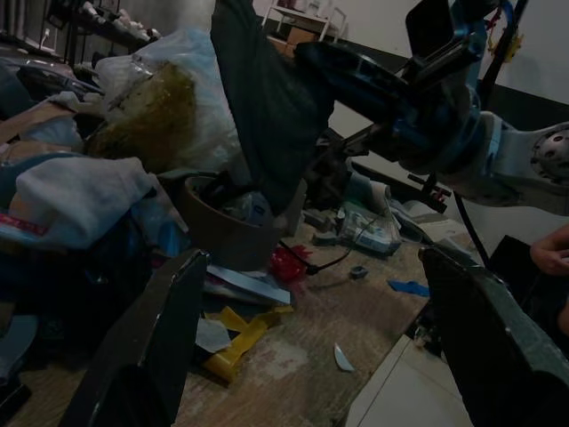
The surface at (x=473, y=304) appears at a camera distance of 0.080 m.
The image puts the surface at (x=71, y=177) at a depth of 0.170 m.
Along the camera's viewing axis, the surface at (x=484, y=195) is 0.272 m out.
